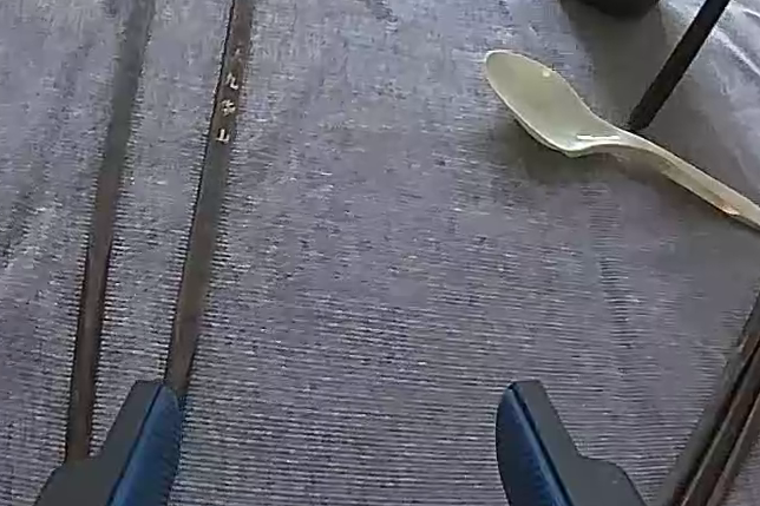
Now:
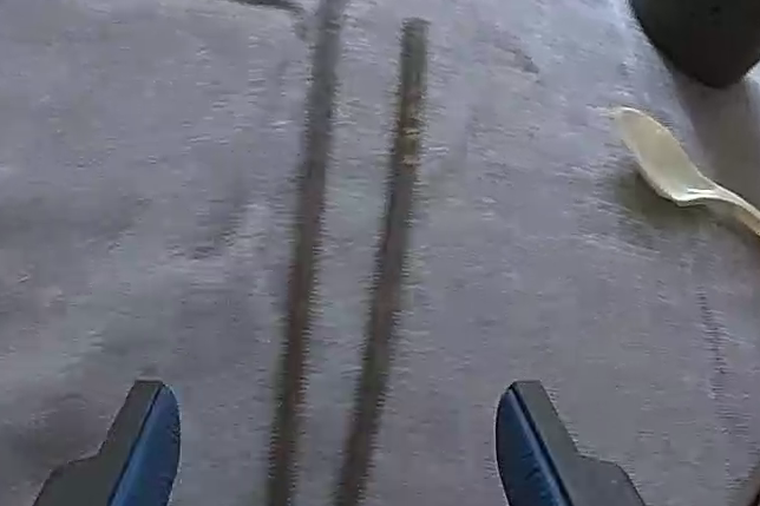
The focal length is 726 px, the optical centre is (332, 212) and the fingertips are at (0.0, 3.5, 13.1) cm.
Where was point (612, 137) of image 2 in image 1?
[484, 85]
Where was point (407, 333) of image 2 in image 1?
[219, 335]
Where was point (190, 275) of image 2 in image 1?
out of view
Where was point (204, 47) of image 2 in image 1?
[6, 40]
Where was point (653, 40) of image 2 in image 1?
out of view
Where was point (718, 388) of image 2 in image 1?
[624, 364]
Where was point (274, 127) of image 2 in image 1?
[72, 118]
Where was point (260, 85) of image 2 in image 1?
[60, 73]
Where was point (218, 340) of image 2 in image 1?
out of view
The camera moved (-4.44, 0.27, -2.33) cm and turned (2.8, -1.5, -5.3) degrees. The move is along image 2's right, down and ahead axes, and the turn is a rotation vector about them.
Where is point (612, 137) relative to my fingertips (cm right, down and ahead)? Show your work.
In image 1: (484, 85)
Lens distortion: too large to triangulate
Estimated depth ≈ 25.8 cm
Right of the camera ≈ 10.5 cm
Down from the camera ≈ -2.8 cm
Offset = (right, down, depth) − fingertips = (10.5, -2.8, 25.8) − (0.0, 3.5, 13.1) = (10.5, -6.3, 12.7) cm
Between the fingers? no
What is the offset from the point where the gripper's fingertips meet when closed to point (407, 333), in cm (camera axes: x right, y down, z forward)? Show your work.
In image 1: (219, 335)
Lens distortion: small
With the camera's turn undone = (219, 335) rotated by (-2.8, 1.5, 5.3) degrees = (225, 361)
Disparity in x = 225 − 407 = -182 px
Pixels from centre = 225 − 332 = -107 px
Depth = (focal length × move right − pixels from centre × move ahead) ÷ disparity = (726 × (-4.44) − (-107) × (-2.33)) ÷ (-182) = (-3223.44 − 249.31) ÷ (-182) = -3472.75 ÷ (-182) = 19.1 cm
Right of the camera = (x − centre x) × depth ÷ focal length = (407 − 332) × 19.1 ÷ 726 = 2.0 cm
Down from the camera = (y − centre y) × depth ÷ focal length = (333 − 212) × 19.1 ÷ 726 = 3.2 cm
Offset = (right, down, depth) − fingertips = (2.0, 3.2, 19.1) − (0.0, 3.5, 13.1) = (2.0, -0.3, 6.0) cm
Between the fingers? no
